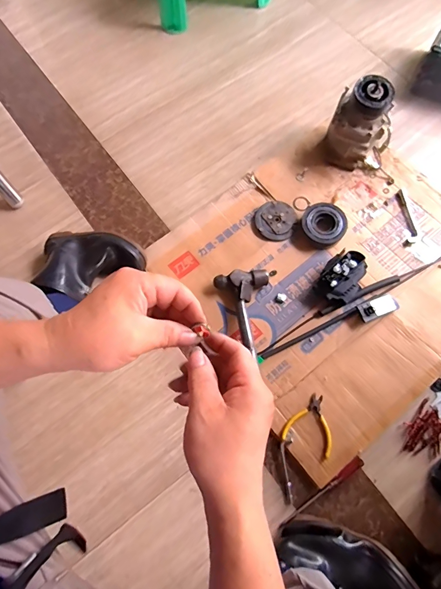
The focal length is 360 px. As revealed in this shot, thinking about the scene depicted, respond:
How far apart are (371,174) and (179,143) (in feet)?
1.687

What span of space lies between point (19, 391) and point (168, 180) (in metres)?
0.621

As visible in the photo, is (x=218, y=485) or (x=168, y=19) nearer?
(x=218, y=485)

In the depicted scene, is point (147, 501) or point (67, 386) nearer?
point (147, 501)

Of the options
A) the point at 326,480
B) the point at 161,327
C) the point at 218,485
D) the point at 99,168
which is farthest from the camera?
the point at 99,168

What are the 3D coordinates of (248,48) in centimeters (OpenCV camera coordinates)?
(8.6, -75.9, 110.1)

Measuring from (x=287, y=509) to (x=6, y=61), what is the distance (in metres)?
1.477

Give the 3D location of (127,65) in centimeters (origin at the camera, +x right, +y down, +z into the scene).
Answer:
(-28.3, -69.8, 108.6)

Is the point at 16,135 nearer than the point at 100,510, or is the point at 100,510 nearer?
the point at 100,510

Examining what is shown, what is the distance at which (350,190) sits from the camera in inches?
35.50

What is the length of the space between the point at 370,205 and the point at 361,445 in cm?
55.9

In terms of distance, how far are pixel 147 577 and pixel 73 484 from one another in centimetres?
22.5

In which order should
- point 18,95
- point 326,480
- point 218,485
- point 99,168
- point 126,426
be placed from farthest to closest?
1. point 18,95
2. point 99,168
3. point 126,426
4. point 326,480
5. point 218,485

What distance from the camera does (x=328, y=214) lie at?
836 millimetres

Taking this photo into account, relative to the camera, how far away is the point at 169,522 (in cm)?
69.5

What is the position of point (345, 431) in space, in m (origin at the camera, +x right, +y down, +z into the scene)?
(0.250, 0.273, 0.713)

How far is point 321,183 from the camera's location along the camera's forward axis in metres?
0.910

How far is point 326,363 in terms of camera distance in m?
0.762

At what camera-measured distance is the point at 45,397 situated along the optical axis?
0.780m

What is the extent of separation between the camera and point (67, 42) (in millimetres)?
1126

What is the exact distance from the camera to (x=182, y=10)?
108.5 centimetres

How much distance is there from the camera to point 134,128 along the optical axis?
3.308ft

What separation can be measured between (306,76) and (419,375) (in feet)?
2.882
